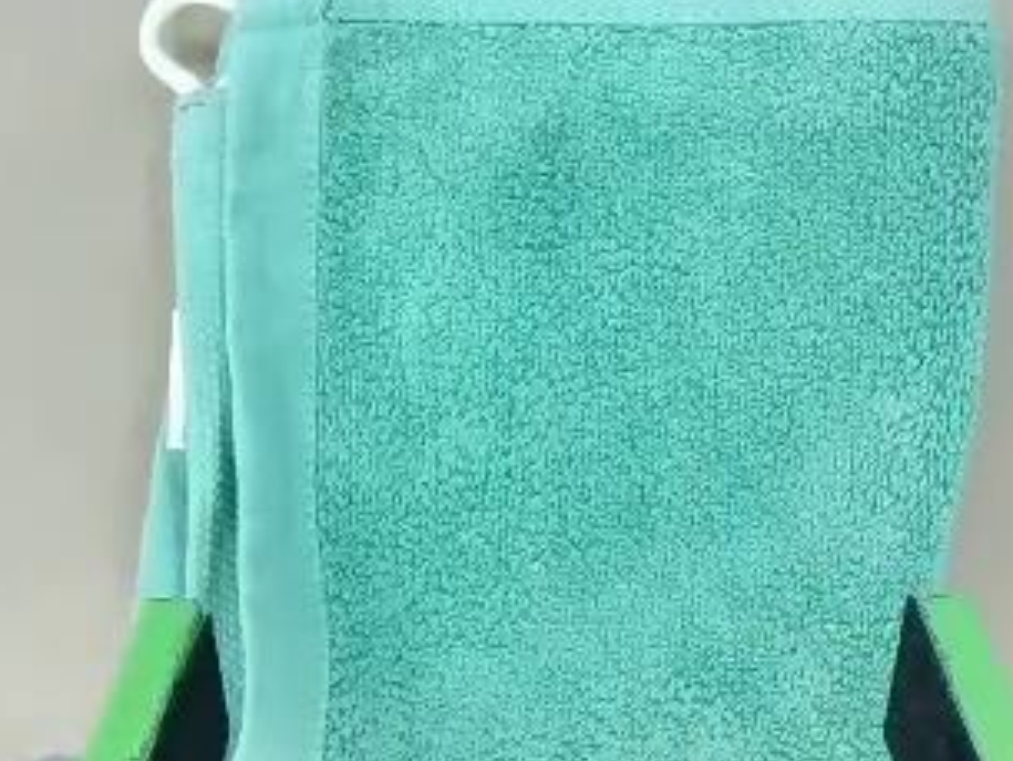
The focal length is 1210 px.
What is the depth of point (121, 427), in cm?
27.9
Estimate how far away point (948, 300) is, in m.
0.244
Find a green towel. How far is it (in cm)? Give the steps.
Pixel: (589, 234)
Edges: (184, 357), (972, 422)
Apparent size = sqrt((972 - 184)**2 + (422 - 357)**2) = 791 px
Actual size ~ 16.8 cm
Depth = focal length * actual size / apparent size = 1210 * 16.8 / 791 = 25.7 cm
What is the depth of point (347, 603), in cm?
24.1
